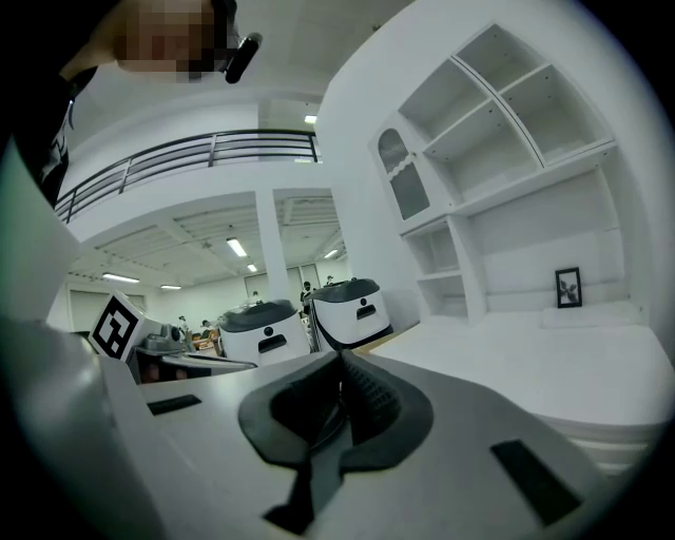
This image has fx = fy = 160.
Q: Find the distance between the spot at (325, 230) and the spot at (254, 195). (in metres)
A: about 2.5 m
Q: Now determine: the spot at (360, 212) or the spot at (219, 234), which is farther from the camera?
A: the spot at (219, 234)
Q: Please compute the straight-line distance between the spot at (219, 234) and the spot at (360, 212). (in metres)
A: about 2.9 m
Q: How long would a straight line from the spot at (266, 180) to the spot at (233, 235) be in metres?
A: about 1.9 m
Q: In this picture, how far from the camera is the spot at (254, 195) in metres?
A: about 1.8 m
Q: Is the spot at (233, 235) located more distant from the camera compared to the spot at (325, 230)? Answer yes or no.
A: no
